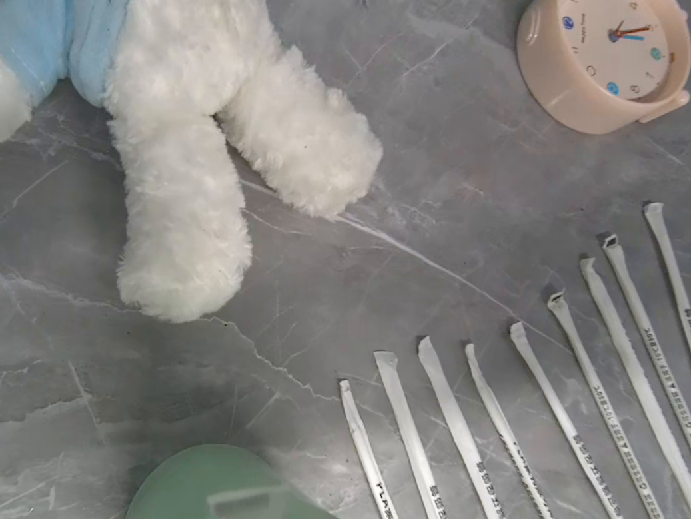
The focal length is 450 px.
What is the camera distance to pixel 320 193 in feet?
0.92

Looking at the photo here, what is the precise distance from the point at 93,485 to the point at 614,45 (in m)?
0.48

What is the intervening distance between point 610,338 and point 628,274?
0.179 feet

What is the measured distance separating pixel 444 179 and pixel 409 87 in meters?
0.07

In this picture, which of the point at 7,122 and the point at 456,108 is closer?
the point at 7,122

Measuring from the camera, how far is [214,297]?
9.10 inches

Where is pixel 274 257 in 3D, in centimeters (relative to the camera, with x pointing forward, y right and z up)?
(29.5, -4.8, 0.1)

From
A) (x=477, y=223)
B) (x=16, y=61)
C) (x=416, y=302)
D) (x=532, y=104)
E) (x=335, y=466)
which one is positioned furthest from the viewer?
(x=532, y=104)

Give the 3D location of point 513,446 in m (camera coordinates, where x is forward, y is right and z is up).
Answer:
(0.331, 0.109, -0.120)

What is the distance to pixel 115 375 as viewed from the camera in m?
0.24

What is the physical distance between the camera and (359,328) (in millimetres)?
308

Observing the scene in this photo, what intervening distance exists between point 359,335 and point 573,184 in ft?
0.73

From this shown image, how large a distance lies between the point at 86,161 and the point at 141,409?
0.15 m

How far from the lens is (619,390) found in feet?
1.26

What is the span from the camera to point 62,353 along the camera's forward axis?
8.91 inches

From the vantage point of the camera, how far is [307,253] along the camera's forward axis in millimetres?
305

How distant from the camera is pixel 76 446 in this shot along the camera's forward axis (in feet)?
0.72

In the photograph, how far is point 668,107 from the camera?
1.419 ft

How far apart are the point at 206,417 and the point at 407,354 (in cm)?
14.1

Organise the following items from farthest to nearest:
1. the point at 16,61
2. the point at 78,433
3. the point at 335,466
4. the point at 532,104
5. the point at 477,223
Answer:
the point at 532,104 > the point at 477,223 > the point at 335,466 > the point at 78,433 > the point at 16,61

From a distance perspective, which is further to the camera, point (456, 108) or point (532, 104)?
point (532, 104)

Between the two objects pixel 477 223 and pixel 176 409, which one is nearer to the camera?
pixel 176 409

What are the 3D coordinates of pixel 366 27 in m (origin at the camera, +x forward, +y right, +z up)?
(0.369, 0.011, 0.165)
